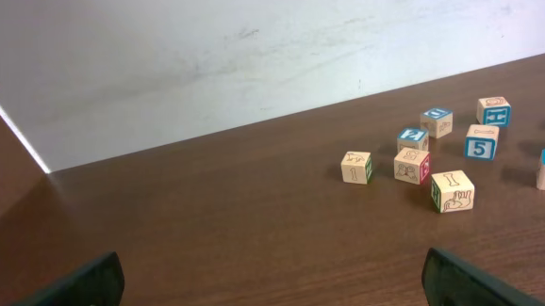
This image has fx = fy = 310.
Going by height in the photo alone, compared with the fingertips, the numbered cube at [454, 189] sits higher.
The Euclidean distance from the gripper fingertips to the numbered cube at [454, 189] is 26.9 cm.
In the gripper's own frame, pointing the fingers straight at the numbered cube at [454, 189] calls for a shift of 17.6 cm right and 8.7 cm down.
